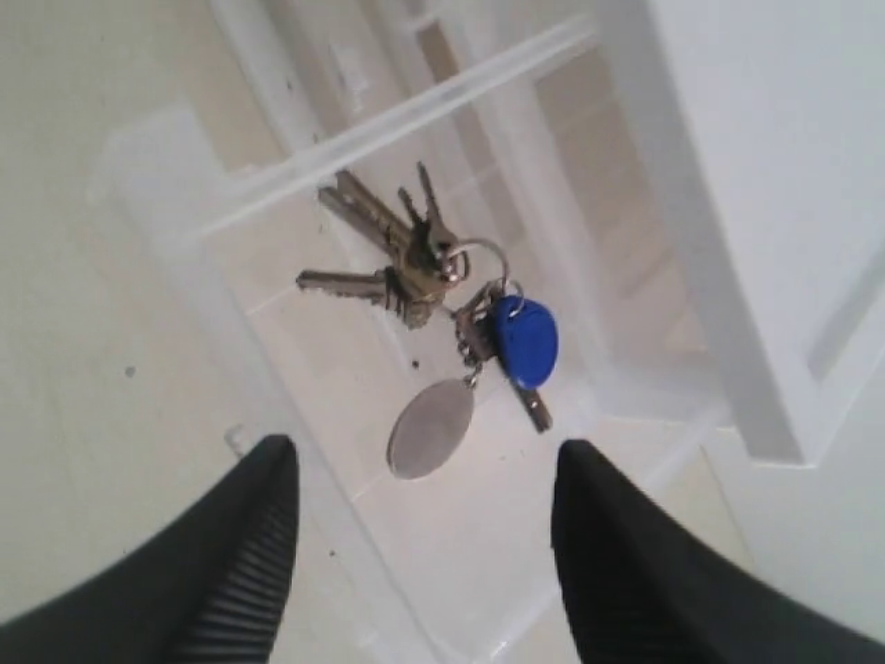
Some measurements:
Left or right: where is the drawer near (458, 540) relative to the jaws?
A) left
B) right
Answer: B
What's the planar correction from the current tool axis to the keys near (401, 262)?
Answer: left 11 mm; up 7 mm
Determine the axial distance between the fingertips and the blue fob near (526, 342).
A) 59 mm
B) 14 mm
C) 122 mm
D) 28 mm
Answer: C
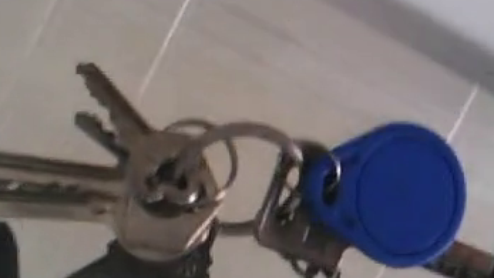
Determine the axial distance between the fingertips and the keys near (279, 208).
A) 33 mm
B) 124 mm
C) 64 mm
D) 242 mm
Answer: A
